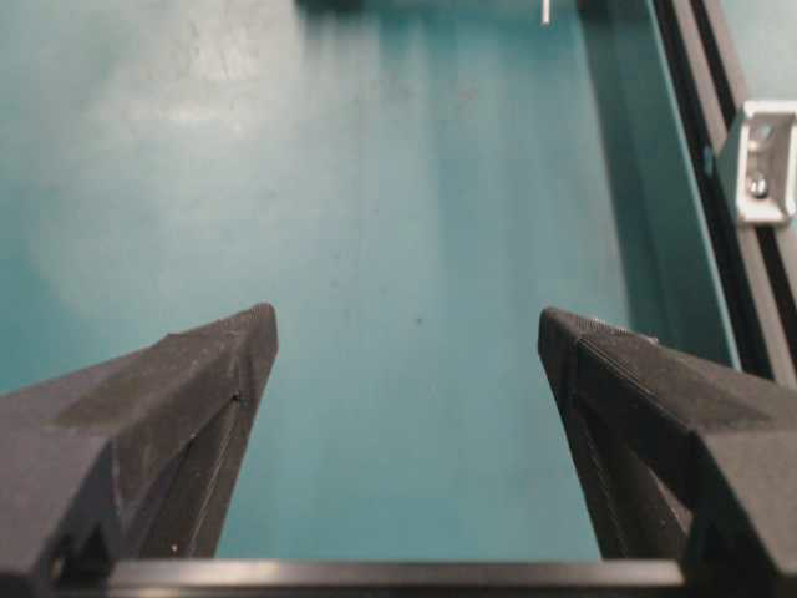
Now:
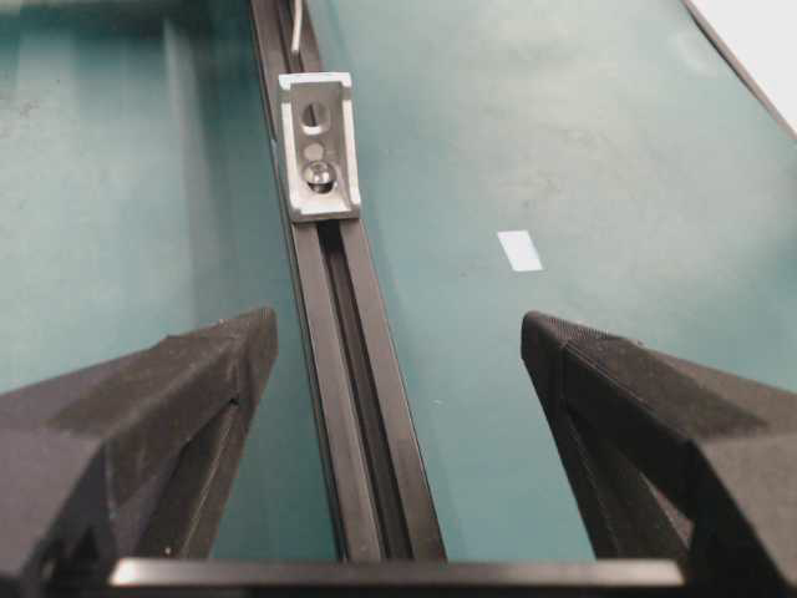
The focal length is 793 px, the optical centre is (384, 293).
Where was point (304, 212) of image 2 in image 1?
[747, 217]
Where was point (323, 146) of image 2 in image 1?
[761, 160]
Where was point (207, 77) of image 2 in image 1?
[611, 69]
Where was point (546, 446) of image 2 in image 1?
out of view
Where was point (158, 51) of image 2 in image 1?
[569, 42]
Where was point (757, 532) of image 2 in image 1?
on the gripper
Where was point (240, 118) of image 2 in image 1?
[644, 111]
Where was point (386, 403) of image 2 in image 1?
out of view
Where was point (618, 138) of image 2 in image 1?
out of view
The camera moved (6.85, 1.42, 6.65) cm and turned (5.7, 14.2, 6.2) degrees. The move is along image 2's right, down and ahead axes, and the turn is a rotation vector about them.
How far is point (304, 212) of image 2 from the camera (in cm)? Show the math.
Match in image 1: (747, 217)
Lens distortion: small
Corrected for the turn = (747, 217) rotated by (-5.7, -14.2, -6.2) degrees = (523, 274)
Parallax in x = 523 − 304 = 219 px
Pixels from centre = 523 − 384 = 139 px
Depth = (focal length × move right − pixels from centre × move ahead) / parallax = (793 × 6.85 − 139 × 6.65) / 219 = (5432.05 − 924.35) / 219 = 4507.7 / 219 = 20.6 cm
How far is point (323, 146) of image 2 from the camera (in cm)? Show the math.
Match in image 1: (761, 160)
Lens distortion: small
Corrected for the turn = (761, 160) rotated by (-5.7, -14.2, -6.2) degrees = (528, 221)
Parallax in x = 528 − 323 = 205 px
Pixels from centre = 528 − 384 = 144 px
Depth = (focal length × move right − pixels from centre × move ahead) / parallax = (793 × 6.85 − 144 × 6.65) / 205 = (5432.05 − 957.6) / 205 = 4474.45 / 205 = 21.8 cm
